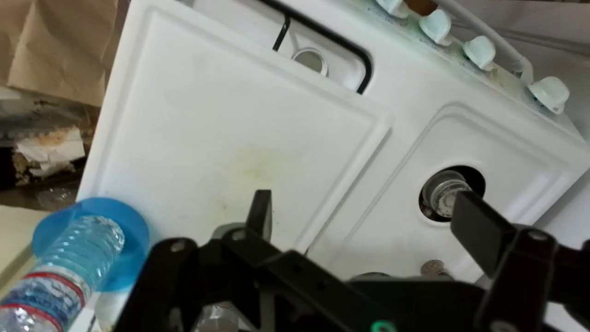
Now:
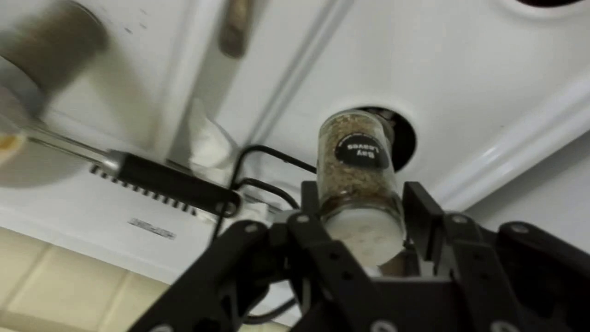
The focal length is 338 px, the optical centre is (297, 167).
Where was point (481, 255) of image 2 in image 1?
on the gripper
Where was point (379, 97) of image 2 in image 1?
[373, 269]
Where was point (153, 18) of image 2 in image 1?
hidden
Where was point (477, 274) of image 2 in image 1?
on the gripper
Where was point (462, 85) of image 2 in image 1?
[417, 257]
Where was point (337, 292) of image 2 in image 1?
on the gripper
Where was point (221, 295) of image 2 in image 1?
on the gripper
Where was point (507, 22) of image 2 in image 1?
[431, 229]
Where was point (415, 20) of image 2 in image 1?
[387, 233]
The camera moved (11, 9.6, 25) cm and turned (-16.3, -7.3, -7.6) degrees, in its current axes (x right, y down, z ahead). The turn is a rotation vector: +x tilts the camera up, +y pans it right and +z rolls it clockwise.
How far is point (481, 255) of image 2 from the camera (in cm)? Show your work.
In image 1: it moves with the camera, so can't triangulate
Estimated depth ≈ 9.7 cm
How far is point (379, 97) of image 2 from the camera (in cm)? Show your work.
In image 1: (373, 269)
Lens distortion: small
With the camera's turn undone = (373, 269) rotated by (16.3, 7.3, 7.6) degrees = (407, 184)
Parallax in y = 184 - 97 = 87 px
Pixels from centre = 184 - 167 = 17 px
Depth = (focal length × move down - pixels from centre × move ahead) / parallax = (338 × 9.6 - 17 × 25) / 87 = (3244.8 - 425) / 87 = 2819.8 / 87 = 32.4 cm
